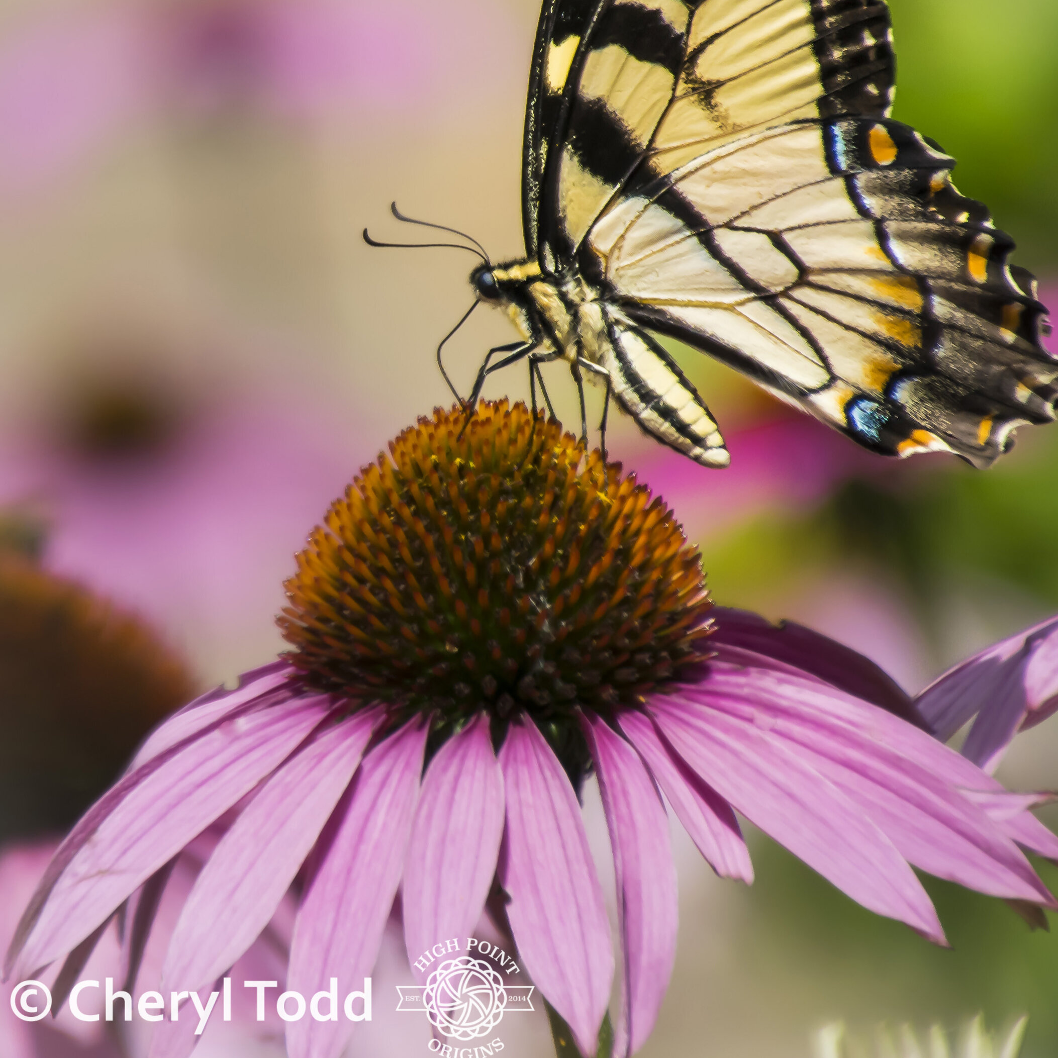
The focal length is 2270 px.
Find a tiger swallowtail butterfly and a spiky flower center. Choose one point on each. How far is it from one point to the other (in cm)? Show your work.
Tiger swallowtail butterfly: pixel (747, 140), depth ≈ 23.0 cm
Spiky flower center: pixel (497, 578), depth ≈ 18.5 cm
Offset across the image ≈ 4.5 cm
Depth offset = 23.0 - 18.5 = 4.5 cm
Total distance = √(offset across the image² + depth offset²) = √(4.5² + 4.5²) = 6.4 cm
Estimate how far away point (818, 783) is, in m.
0.17
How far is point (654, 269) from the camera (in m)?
0.23
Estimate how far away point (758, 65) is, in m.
0.23
